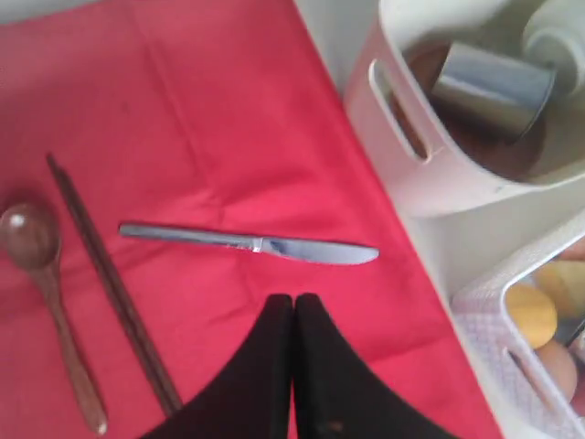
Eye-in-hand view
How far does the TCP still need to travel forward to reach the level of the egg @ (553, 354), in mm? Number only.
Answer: 180
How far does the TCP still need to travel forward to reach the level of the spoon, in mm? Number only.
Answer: 210
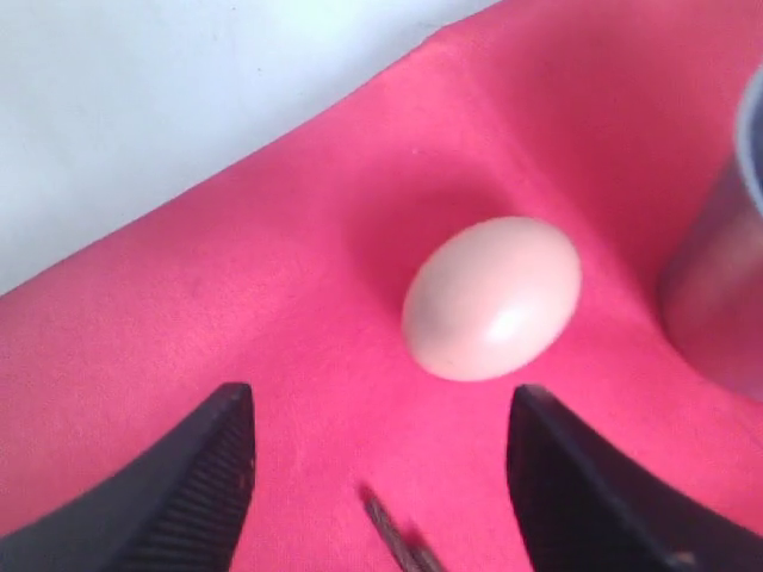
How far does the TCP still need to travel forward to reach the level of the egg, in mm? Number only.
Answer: 50
